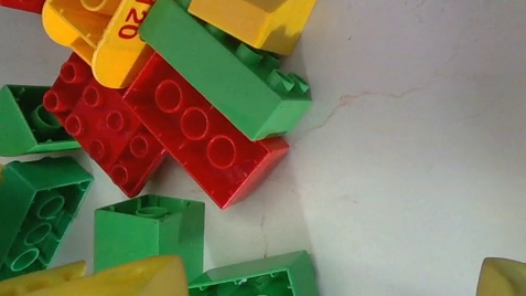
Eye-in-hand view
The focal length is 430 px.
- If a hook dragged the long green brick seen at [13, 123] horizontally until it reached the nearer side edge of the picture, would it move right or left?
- Left.
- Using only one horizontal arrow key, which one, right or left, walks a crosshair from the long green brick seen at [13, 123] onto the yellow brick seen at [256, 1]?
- Right.
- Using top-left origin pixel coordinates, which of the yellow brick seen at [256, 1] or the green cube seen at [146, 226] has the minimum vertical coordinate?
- The yellow brick.
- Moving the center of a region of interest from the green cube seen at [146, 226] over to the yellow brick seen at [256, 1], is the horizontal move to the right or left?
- Right.
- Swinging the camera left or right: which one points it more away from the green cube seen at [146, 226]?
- Right.
